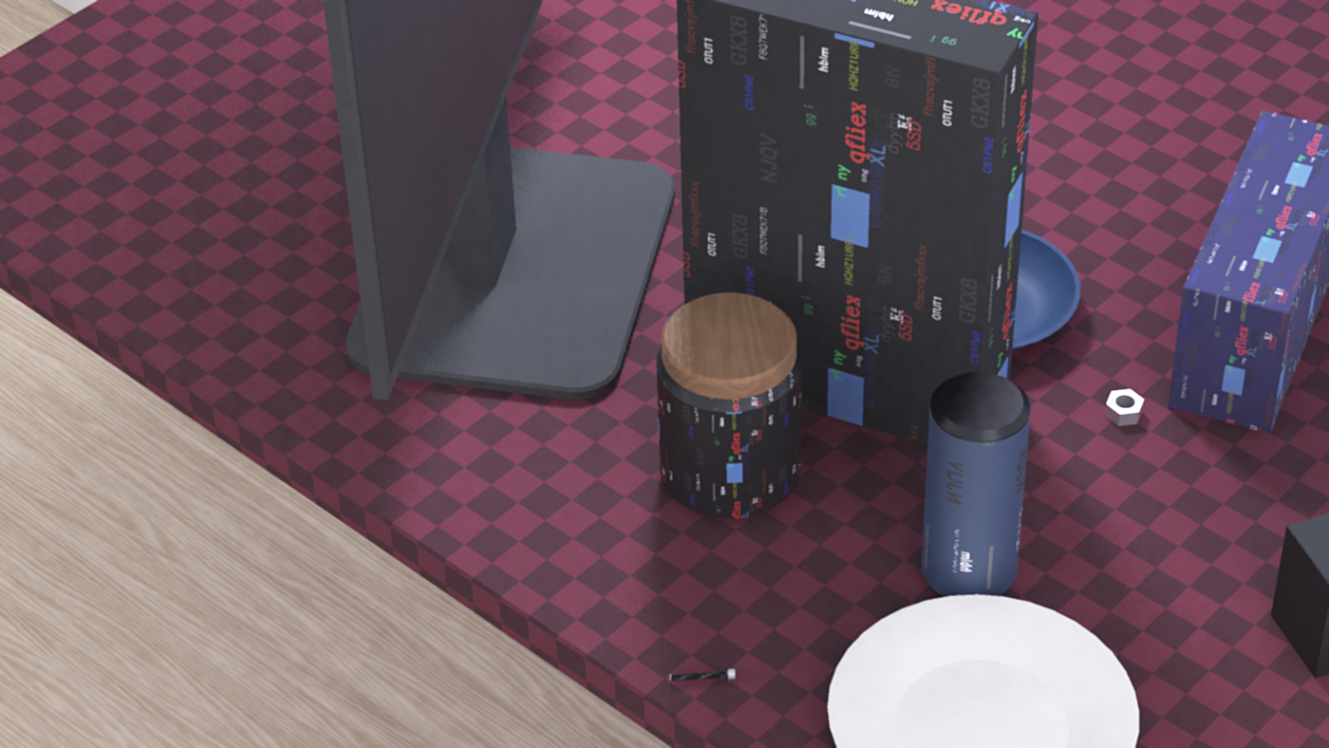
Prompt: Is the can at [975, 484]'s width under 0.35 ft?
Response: Yes.

